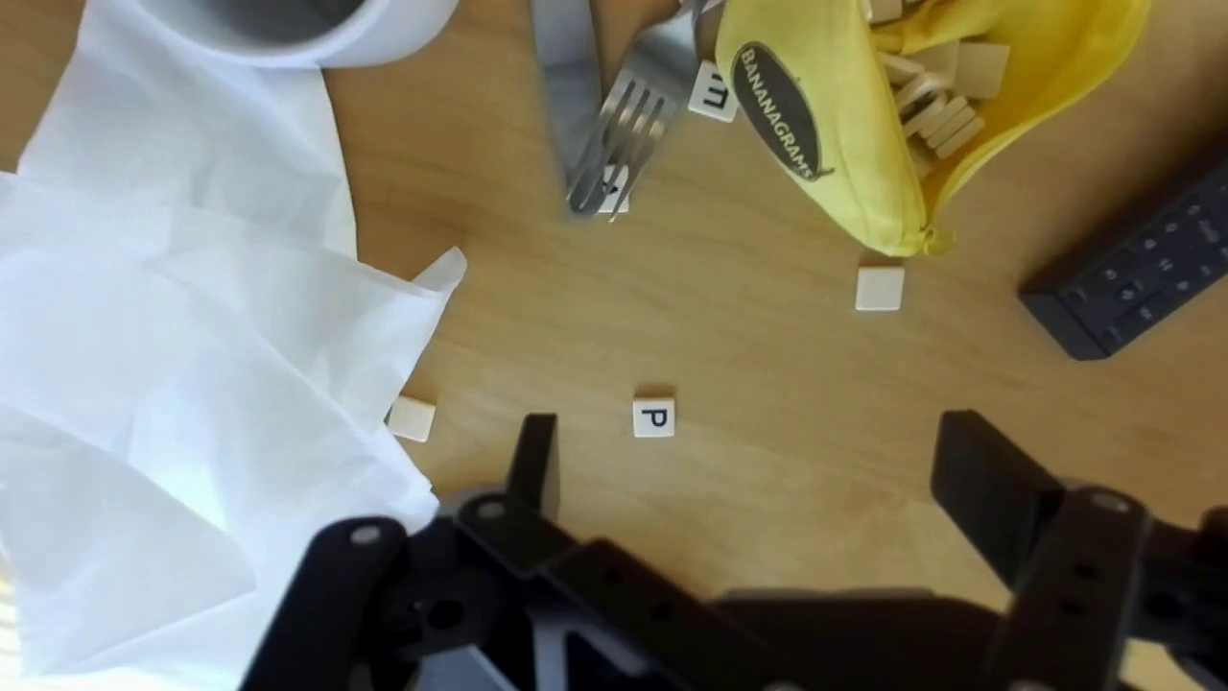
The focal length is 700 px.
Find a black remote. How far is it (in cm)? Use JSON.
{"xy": [1143, 259], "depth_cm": 27.6}
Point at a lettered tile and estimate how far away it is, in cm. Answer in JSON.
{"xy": [713, 92], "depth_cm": 26.9}
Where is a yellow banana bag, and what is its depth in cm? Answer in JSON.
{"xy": [814, 144], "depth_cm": 24.3}
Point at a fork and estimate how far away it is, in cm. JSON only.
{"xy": [645, 100], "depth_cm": 26.9}
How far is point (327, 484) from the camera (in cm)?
27.0
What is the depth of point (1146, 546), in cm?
10.4
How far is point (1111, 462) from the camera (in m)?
0.33
